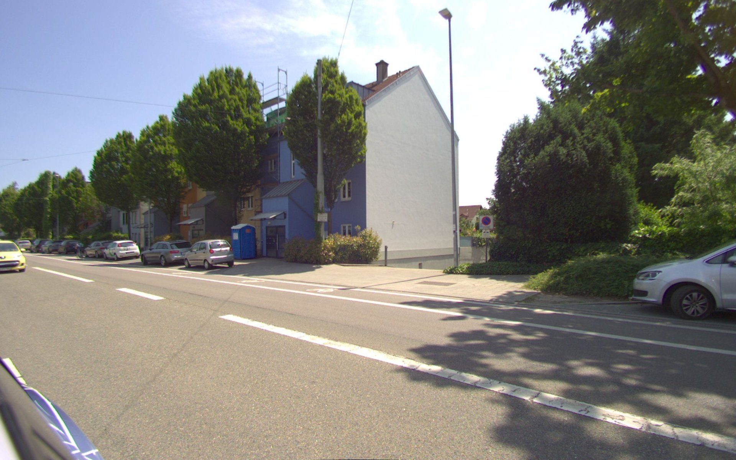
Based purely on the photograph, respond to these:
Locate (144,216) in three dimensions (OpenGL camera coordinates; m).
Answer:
(-23.16, 1.27, -40.73)

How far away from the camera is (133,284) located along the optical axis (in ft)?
40.3

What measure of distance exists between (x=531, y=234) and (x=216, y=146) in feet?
65.0

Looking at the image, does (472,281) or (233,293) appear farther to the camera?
(472,281)

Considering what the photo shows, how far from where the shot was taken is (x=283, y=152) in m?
26.7

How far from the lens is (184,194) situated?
1570 inches

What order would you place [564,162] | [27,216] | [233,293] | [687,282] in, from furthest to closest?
1. [27,216]
2. [564,162]
3. [233,293]
4. [687,282]

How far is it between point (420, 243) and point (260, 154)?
1349 centimetres

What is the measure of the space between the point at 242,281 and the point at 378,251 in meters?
9.97

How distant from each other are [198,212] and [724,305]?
107 ft

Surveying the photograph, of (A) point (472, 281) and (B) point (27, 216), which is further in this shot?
(B) point (27, 216)

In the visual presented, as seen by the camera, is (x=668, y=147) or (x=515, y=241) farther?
(x=668, y=147)

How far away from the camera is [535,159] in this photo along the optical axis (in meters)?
14.4

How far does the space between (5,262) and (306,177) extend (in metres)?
14.7

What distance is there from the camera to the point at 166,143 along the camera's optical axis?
34262mm

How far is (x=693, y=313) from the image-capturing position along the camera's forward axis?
694cm

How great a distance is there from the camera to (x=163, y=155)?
33453 mm

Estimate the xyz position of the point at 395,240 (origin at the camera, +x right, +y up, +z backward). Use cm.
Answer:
(217, -75, -2509)

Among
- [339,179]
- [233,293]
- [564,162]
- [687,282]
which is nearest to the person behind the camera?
[687,282]

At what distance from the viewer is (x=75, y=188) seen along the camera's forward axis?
176ft

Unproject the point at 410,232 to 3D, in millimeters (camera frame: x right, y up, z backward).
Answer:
(3296, -240, -26307)

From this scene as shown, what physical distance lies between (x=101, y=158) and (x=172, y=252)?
26.1 metres

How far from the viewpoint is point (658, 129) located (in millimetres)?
22745
